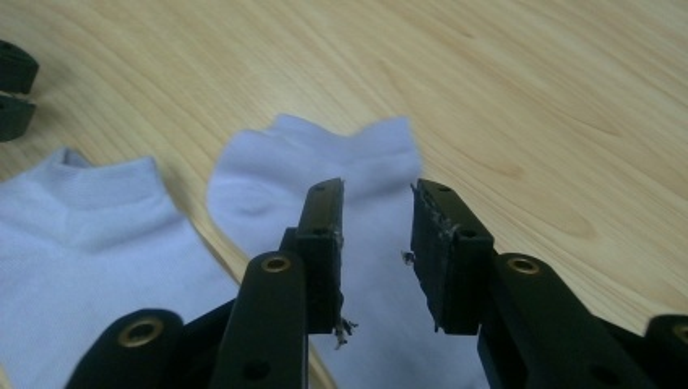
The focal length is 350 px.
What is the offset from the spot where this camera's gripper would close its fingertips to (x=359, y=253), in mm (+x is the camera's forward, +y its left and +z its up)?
(44, 2, -18)

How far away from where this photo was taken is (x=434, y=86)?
0.197 metres

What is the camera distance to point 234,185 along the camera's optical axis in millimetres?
165

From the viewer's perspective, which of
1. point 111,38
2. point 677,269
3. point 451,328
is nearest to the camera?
point 451,328

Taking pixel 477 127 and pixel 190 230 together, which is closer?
pixel 190 230

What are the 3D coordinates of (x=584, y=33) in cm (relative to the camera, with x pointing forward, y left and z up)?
(22.3, -15.5, 10.4)

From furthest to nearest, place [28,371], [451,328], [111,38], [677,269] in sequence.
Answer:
[111,38], [677,269], [28,371], [451,328]

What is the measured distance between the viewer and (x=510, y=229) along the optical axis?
16.6 centimetres

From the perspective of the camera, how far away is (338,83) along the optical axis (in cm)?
19.3

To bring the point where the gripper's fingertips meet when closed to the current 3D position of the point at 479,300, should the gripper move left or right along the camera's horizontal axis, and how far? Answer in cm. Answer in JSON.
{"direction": "right", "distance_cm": 2.1}

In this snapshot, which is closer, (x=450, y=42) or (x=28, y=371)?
(x=28, y=371)

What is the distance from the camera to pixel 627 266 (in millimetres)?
162

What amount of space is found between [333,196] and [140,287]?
0.327 ft

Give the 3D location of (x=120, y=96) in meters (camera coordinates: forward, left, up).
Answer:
(0.181, 0.115, 0.051)

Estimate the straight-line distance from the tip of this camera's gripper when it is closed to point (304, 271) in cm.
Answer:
4.6

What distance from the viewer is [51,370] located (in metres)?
0.130

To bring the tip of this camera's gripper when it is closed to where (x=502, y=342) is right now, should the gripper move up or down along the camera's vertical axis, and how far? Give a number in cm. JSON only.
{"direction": "down", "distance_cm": 2.0}

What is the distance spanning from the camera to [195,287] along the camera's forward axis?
5.62 inches

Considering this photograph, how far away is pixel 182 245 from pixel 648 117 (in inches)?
10.06

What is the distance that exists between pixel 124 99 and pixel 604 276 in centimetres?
24.9

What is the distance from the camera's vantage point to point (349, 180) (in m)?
0.168

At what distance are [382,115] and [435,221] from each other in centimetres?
11.3

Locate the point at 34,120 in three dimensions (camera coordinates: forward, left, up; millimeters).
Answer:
(172, 152, 37)

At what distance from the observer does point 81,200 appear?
0.476 ft

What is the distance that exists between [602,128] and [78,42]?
0.294 m

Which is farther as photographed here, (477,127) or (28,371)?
(477,127)

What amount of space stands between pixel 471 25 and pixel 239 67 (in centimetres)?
14.4
